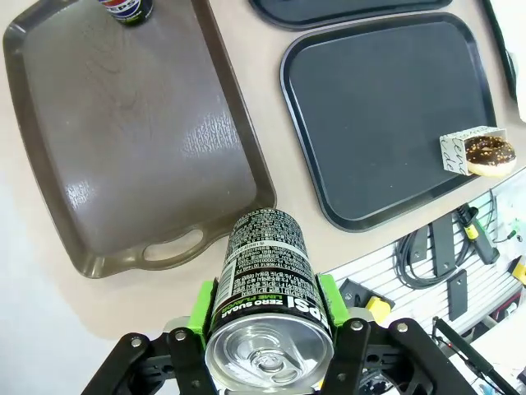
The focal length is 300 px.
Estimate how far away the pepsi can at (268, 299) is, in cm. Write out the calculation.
Actual size ~ 4.4 cm
Opposite edges: (214, 299), (322, 299)
Apparent size = 322 - 214 = 108 px
Depth = focal length * actual size / apparent size = 300 * 4.4 / 108 = 12.2 cm
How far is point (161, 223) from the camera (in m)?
0.361
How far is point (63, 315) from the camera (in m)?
0.382
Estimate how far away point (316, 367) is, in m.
0.102
